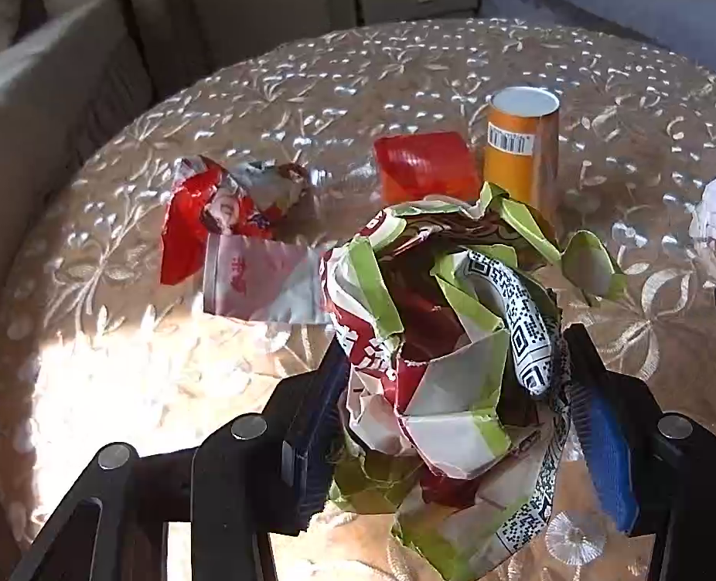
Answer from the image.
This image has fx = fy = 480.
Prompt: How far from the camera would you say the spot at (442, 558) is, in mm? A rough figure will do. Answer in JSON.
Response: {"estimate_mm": 88}

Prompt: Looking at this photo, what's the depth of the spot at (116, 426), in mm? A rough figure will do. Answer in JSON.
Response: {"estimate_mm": 230}

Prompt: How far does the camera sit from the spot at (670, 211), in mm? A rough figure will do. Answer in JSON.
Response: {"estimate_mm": 258}

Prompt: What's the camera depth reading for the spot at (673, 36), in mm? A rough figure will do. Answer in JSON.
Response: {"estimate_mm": 805}

